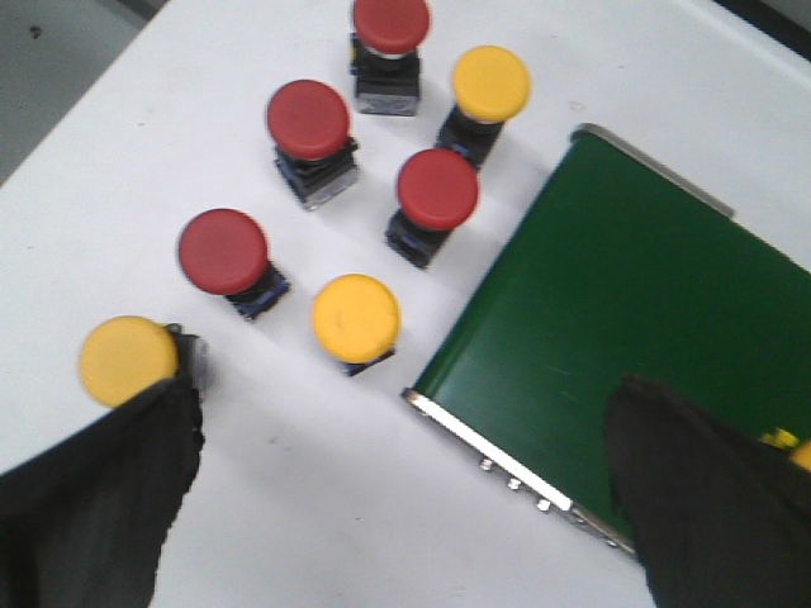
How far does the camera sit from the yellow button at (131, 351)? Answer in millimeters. 252 mm
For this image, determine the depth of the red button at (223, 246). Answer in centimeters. 26.5 cm
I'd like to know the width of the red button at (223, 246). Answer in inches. 1.4 in
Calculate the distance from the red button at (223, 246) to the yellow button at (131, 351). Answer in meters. 0.056 m
